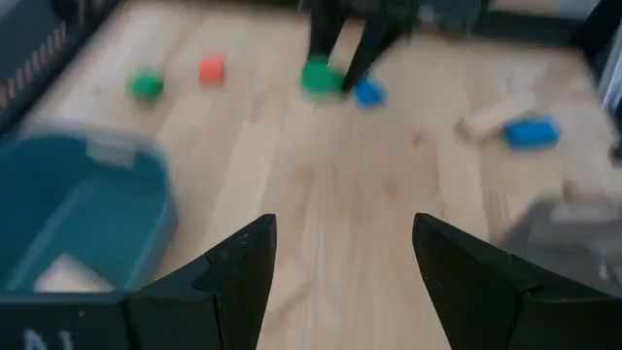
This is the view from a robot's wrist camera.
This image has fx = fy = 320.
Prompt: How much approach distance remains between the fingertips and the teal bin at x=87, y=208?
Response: 18.7 cm

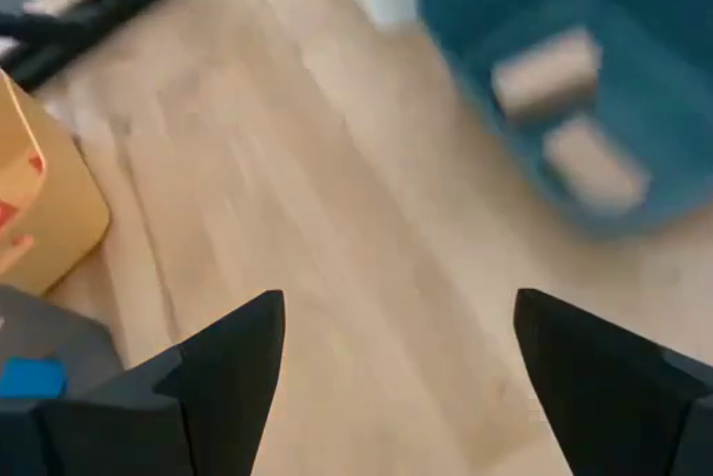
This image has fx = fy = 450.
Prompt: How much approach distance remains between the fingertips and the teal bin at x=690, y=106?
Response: 18.3 cm

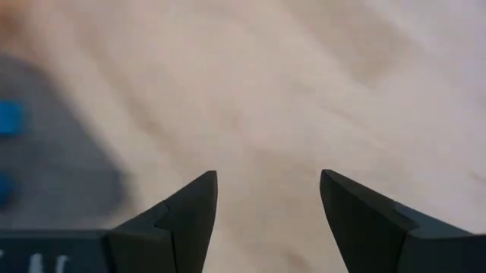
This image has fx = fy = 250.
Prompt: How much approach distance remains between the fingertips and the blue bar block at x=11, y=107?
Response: 12.9 cm

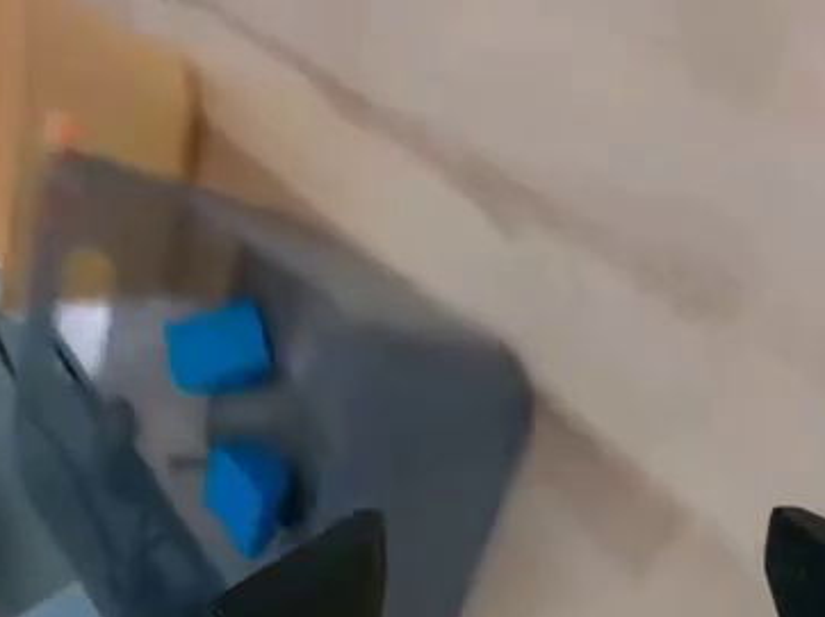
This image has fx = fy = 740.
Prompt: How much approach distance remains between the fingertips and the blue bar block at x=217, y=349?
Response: 19.4 cm

